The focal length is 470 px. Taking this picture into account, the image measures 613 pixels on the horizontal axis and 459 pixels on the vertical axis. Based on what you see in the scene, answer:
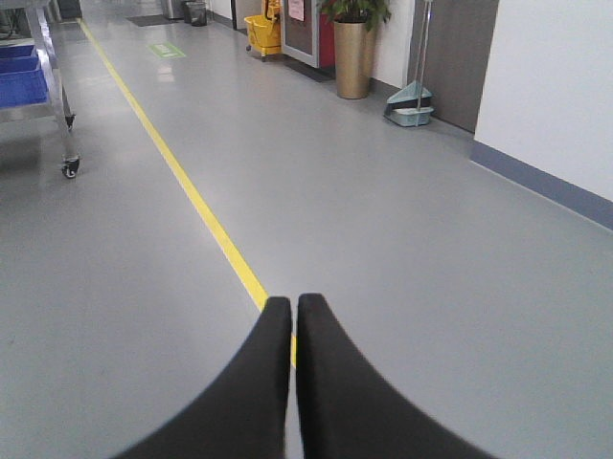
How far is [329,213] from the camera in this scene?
2.067 metres

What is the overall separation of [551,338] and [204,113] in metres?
2.530

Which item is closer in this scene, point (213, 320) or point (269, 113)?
point (213, 320)

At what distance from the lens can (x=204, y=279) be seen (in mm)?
1683

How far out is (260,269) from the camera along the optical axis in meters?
1.735

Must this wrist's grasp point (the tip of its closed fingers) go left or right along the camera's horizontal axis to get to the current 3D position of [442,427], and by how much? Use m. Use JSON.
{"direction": "right", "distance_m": 0.020}

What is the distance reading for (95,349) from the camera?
55.63 inches

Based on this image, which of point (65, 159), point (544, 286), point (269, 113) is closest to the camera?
point (544, 286)

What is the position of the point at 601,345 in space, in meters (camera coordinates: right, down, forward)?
(0.895, 0.402, 1.394)

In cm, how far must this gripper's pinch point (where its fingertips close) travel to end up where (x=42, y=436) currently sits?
132.8

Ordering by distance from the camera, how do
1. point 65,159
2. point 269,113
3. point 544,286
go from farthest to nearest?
point 269,113 → point 65,159 → point 544,286

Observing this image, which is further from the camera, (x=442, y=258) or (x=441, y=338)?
(x=442, y=258)

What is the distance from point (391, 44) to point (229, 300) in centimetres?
237.8

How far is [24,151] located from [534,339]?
2.705m

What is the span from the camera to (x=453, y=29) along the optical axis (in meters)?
2.720

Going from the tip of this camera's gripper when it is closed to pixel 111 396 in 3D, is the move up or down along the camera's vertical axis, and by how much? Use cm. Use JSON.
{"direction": "down", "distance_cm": 47.0}

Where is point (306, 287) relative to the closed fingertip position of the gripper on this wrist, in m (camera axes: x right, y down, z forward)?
(0.035, 0.243, 1.517)

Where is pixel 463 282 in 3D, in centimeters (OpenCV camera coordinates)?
(58.1, 25.7, 165.1)

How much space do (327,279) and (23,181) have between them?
1.691 m

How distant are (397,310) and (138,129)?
7.026 ft

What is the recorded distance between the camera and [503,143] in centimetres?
229.9

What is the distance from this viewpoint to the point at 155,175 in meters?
2.421

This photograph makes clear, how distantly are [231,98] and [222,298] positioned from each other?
2235mm

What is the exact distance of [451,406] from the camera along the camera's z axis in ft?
4.007

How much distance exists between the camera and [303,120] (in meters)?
3.094

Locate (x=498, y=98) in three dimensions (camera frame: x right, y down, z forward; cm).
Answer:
(96.1, -52.8, 226.1)
